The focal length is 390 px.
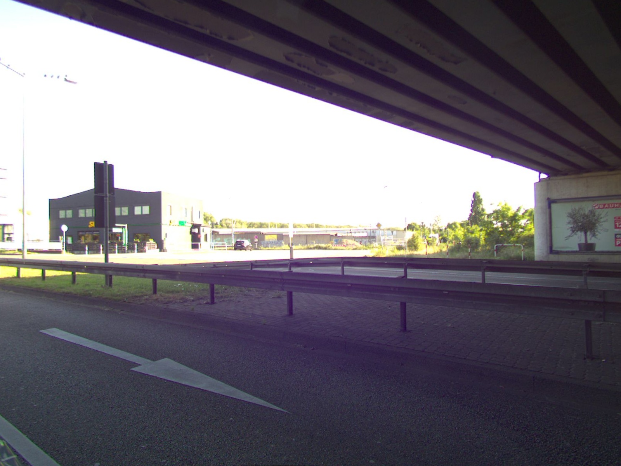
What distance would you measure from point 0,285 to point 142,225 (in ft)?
122

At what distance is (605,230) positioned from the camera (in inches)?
812

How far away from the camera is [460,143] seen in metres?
15.2

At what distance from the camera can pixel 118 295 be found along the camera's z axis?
28.7ft

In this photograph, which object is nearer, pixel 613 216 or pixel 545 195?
pixel 613 216

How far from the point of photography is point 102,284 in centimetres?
1154

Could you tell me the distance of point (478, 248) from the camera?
2966 centimetres

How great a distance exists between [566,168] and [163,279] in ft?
70.8

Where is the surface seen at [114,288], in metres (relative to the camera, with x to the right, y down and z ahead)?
(-5.46, 1.49, 10.40)

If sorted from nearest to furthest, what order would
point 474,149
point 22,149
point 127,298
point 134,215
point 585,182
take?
1. point 127,298
2. point 474,149
3. point 22,149
4. point 585,182
5. point 134,215

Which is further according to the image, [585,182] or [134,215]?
[134,215]

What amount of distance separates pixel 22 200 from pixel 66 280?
8.86 metres

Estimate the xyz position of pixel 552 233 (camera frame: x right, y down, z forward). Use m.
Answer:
(13.04, 0.05, 22.00)

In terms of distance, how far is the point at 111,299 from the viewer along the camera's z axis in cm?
830

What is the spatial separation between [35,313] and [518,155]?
19.9 m

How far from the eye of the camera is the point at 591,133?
16.3 m

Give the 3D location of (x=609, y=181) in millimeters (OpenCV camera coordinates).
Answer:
(14976, -2536, 20592)

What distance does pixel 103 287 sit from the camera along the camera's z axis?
10482 millimetres

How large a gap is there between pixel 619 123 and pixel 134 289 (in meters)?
15.8

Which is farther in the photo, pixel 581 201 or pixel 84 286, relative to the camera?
pixel 581 201

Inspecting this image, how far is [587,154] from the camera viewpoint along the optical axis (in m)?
20.0

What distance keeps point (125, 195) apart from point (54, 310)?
4428 cm

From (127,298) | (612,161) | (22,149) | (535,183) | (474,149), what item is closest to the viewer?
(127,298)
